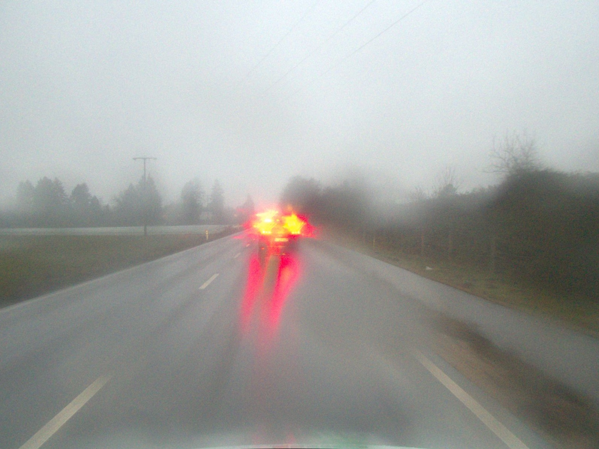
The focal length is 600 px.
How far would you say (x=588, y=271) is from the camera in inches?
628

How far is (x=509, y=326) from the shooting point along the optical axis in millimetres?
10563

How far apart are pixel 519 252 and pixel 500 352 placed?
11039 mm

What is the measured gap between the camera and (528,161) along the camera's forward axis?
45279 millimetres

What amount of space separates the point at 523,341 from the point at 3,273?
1243 inches

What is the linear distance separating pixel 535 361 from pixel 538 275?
32.6 ft

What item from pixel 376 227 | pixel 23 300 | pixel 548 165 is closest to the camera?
pixel 23 300

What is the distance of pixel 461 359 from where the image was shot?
738cm

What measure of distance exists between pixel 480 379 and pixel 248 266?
1607 centimetres

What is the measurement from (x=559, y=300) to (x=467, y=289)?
2.62 m

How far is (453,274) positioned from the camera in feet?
66.9

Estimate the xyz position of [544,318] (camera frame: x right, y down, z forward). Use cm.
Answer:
(476, 174, 1186)

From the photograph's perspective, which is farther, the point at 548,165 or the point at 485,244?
the point at 548,165

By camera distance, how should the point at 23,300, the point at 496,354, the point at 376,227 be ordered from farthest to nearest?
the point at 376,227, the point at 23,300, the point at 496,354

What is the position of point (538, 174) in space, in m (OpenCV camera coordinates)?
(16.58, -3.33, 42.15)

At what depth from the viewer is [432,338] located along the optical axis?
8441 millimetres

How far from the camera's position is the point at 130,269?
21.5 m

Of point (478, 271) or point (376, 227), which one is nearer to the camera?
point (478, 271)

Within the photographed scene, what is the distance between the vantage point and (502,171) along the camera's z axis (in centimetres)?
4668

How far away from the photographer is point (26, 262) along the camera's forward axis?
41.5m

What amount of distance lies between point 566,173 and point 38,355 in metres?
39.4

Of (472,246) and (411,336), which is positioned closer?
(411,336)

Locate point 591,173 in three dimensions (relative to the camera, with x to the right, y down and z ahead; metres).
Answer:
(14.83, -2.47, 30.94)
